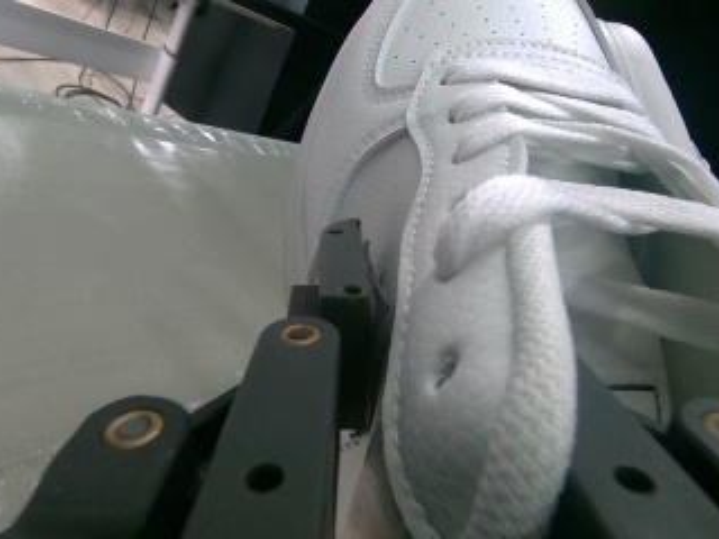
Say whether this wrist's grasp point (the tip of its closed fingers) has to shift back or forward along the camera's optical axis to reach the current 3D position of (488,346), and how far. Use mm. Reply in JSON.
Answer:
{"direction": "back", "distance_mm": 42}

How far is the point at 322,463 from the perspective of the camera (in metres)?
0.05

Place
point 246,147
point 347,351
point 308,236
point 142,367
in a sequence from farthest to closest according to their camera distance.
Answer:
point 246,147 → point 142,367 → point 308,236 → point 347,351

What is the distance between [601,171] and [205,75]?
1967 millimetres

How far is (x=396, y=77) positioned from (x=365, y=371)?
0.08 m

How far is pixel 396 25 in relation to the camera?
0.14m

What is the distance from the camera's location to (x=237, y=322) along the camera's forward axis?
26.1 centimetres

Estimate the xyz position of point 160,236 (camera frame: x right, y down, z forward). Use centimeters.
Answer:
(-11.3, -1.8, 27.4)

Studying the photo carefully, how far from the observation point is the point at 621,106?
0.11 m

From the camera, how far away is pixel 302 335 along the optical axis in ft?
0.26

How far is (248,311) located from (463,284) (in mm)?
213

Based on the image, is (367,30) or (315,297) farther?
(367,30)

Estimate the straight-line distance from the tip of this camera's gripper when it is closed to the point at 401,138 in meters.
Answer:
0.03

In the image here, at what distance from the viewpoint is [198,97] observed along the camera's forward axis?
1.90m

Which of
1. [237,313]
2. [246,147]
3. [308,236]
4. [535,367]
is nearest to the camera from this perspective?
[535,367]

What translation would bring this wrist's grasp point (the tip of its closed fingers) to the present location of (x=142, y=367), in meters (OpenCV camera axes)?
(-0.096, 0.046, 0.099)

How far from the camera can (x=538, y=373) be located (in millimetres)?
60

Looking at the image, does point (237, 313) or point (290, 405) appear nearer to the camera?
point (290, 405)

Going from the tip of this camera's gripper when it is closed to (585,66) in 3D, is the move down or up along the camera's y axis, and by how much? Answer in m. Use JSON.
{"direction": "up", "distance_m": 0.046}

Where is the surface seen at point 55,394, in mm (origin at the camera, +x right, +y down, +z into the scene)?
(-112, 46, 177)

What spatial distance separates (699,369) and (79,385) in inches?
7.84

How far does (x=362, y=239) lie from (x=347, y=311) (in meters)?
0.02

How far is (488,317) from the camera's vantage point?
68mm

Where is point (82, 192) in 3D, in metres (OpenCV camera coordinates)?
(-0.152, -0.043, 0.264)

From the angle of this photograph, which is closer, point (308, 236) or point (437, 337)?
point (437, 337)

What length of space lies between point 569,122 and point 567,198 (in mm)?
29

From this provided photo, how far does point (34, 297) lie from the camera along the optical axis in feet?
0.66
